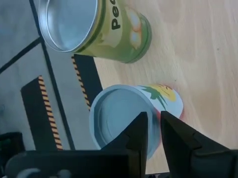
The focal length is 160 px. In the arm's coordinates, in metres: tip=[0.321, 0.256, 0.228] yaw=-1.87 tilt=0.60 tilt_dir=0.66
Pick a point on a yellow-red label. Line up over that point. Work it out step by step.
Yellow-red label: at (173, 101)
Going straight down, the gripper lands at: (173, 110)
Offset right in the picture ≈ -0.002 m
Offset up in the picture ≈ 0.008 m
Picture right, in the arm's axes = (cos(yaw), sin(yaw)) = (cos(-1.87), sin(-1.87)) = (-0.295, -0.956)
Picture up, in the arm's axes = (-sin(yaw), cos(yaw)) = (0.956, -0.295)
Move = offset right · picture right + offset up · picture up = -0.002 · (-0.295, -0.956) + 0.008 · (0.956, -0.295) = (0.008, 0.000) m
Goal = tip + move = (0.321, 0.256) + (0.008, 0.000) = (0.329, 0.256) m
Length of the move = √(0.008² + 0.000²) = 0.008 m
Lined up before moving (within 0.02 m)? 0.008 < 0.02, so yes
